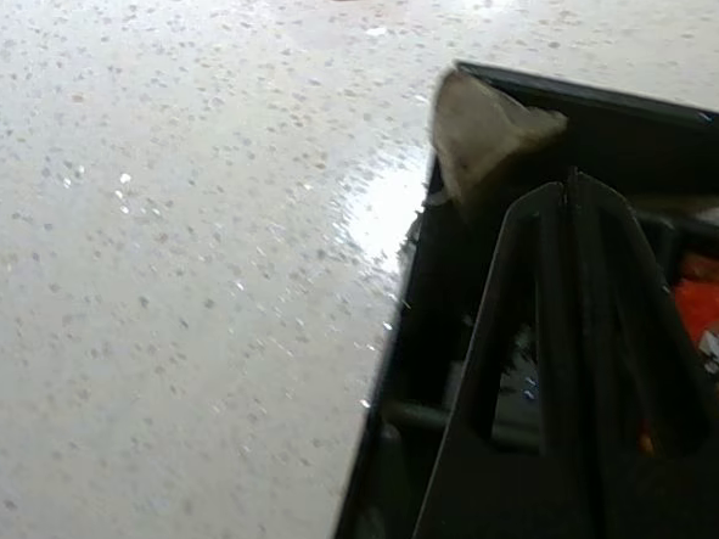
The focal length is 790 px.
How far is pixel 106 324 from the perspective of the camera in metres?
0.35

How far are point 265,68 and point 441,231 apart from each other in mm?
154

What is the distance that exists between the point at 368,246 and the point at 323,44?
0.332ft

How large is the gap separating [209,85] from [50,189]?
0.08 metres

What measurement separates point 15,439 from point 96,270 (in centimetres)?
7.4

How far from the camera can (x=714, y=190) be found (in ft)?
0.86

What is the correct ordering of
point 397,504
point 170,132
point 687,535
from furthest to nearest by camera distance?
point 170,132 > point 397,504 > point 687,535

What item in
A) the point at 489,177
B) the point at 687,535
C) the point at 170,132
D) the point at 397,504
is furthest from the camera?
the point at 170,132

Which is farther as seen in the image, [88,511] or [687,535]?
[88,511]

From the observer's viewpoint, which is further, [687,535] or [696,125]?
[696,125]

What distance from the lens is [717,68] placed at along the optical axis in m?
0.34

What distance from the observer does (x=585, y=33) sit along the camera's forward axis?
351 mm

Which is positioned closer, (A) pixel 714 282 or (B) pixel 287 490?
(A) pixel 714 282

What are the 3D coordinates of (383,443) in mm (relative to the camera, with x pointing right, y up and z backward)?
(11, -68, -313)

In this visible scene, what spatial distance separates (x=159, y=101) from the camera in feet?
1.23

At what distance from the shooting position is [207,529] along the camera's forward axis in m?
0.32

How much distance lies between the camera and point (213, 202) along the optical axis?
358mm

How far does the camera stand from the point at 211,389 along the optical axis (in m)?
0.34

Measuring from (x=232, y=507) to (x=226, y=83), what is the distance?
18.6cm

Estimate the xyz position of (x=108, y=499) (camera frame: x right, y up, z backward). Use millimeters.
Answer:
(-96, -90, -333)

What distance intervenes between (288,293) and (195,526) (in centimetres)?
9.8

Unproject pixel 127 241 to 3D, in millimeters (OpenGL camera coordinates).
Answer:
(-98, 12, -360)

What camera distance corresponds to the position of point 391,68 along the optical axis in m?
0.36
